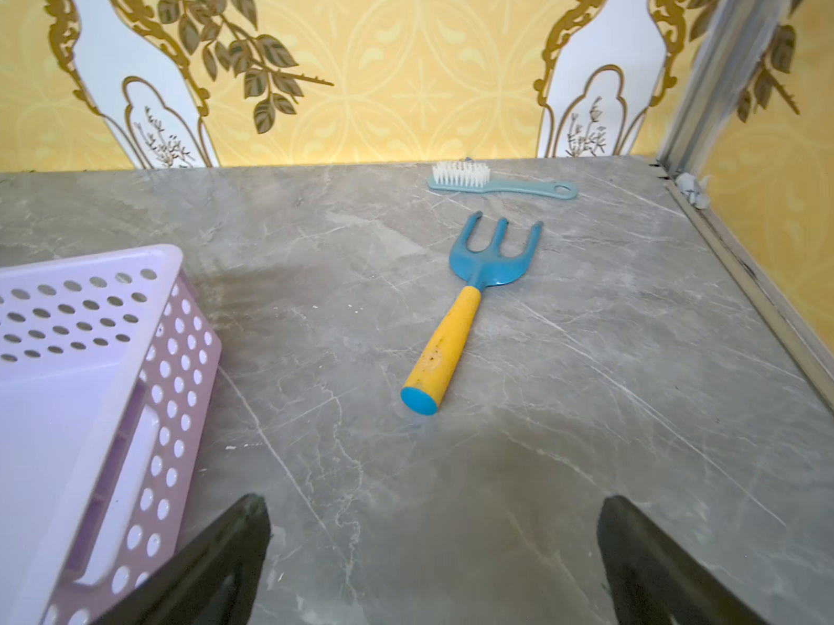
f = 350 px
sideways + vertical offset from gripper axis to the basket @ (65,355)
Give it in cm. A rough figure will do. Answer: left 26 centimetres, down 5 centimetres
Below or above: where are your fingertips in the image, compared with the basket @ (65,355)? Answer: below
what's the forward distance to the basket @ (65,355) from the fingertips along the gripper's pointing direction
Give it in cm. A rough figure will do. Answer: 15 centimetres
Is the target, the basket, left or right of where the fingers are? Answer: left
